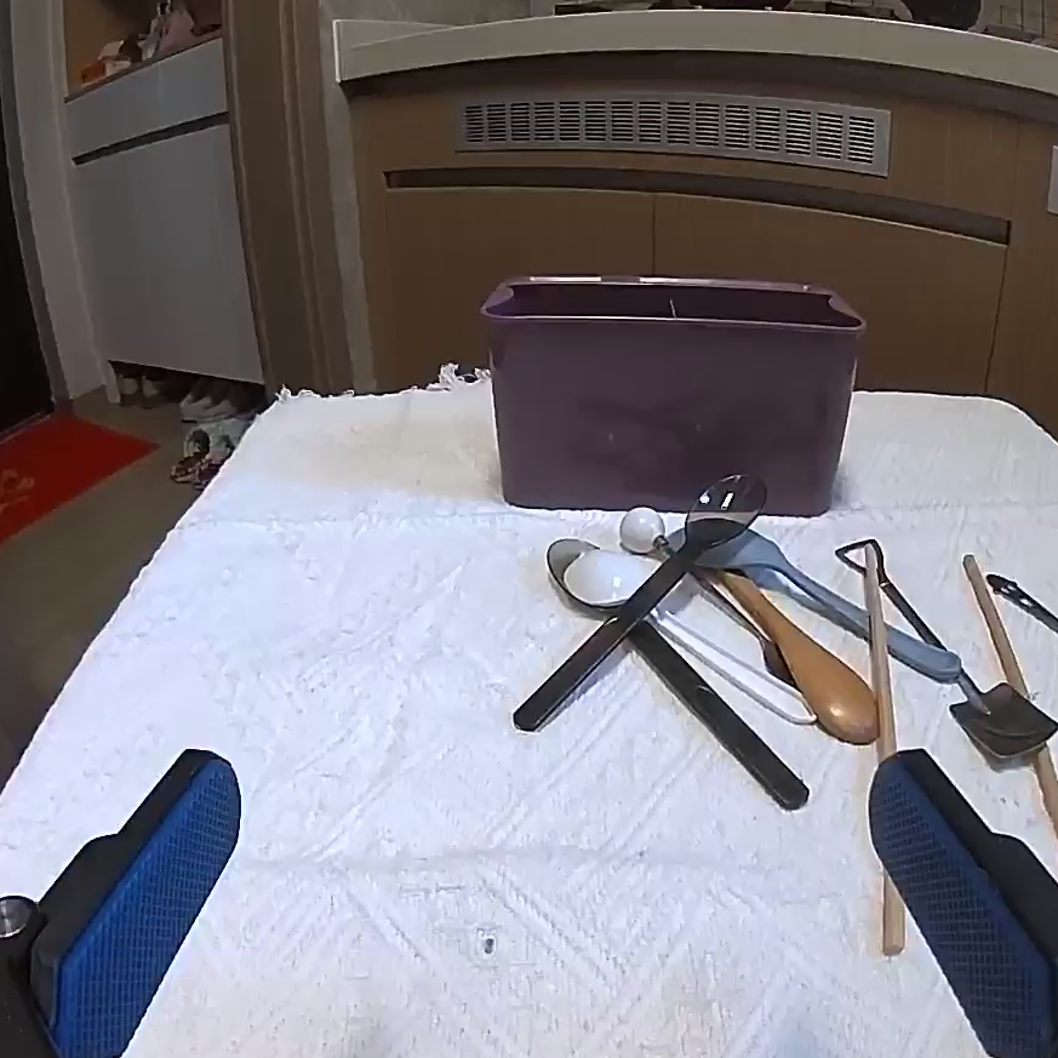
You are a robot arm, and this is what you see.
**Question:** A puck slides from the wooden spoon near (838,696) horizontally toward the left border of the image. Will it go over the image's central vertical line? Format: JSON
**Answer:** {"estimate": "yes"}

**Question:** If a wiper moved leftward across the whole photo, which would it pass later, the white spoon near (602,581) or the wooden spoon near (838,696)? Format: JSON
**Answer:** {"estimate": "the white spoon"}

